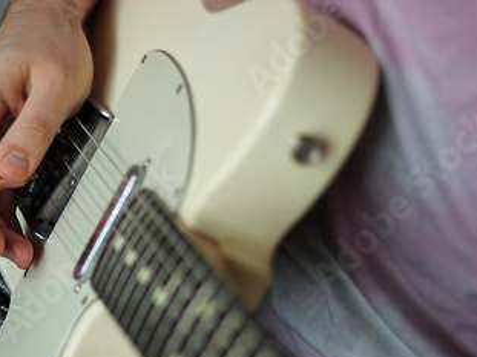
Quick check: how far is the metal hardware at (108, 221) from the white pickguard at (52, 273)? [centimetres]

6.0 cm

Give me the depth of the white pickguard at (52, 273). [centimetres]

63.2 cm

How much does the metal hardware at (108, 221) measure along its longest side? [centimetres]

6.6 cm

